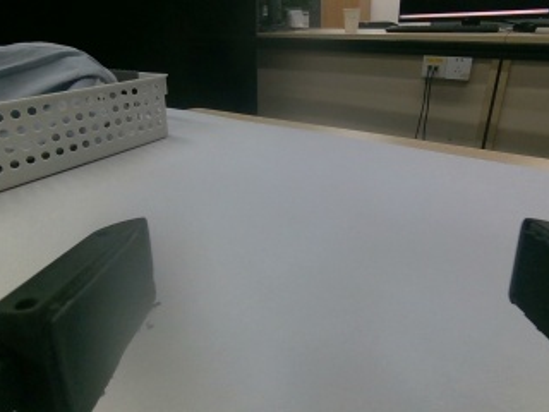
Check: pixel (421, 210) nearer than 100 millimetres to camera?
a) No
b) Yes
a
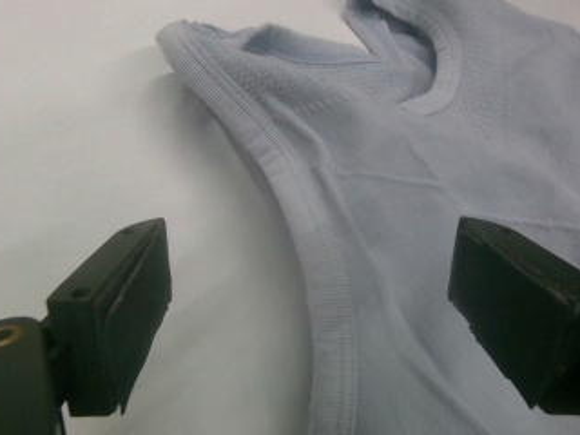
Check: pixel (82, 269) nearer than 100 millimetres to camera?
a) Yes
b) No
a
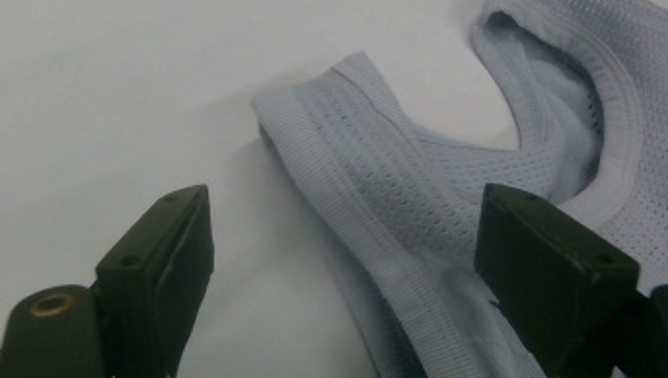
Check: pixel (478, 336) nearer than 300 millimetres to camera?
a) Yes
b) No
a
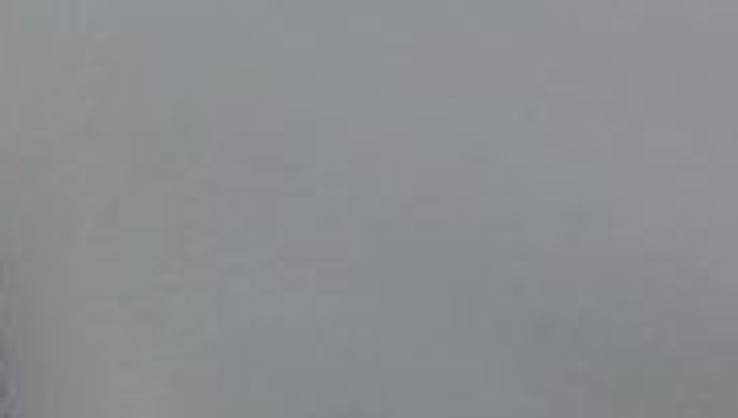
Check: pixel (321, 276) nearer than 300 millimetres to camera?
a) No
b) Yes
b
